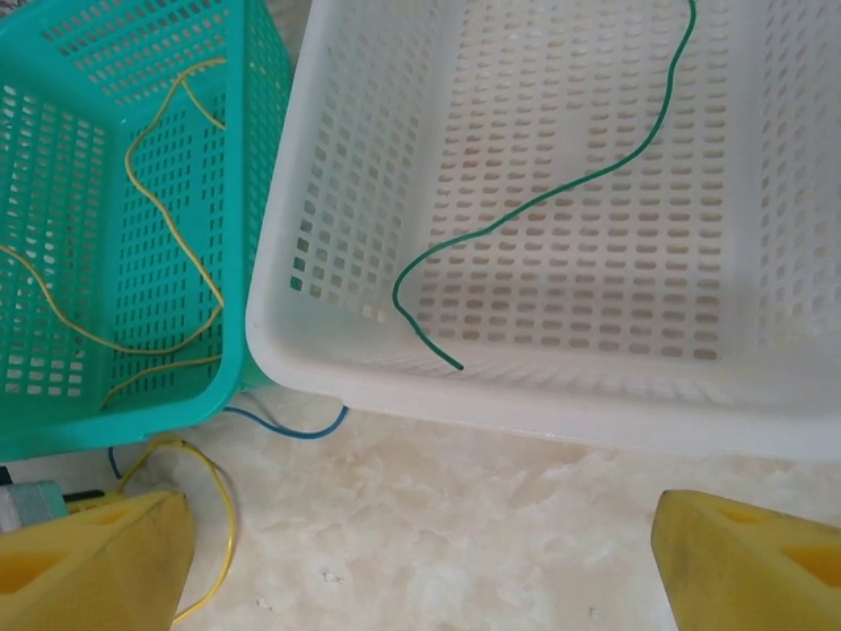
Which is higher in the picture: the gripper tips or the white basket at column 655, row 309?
the white basket at column 655, row 309
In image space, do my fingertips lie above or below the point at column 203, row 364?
below
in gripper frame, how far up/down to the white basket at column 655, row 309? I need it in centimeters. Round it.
down 4 cm
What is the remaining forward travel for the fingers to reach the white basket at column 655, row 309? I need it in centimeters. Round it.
roughly 19 cm
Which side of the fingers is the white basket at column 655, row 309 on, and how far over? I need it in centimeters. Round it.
right 13 cm
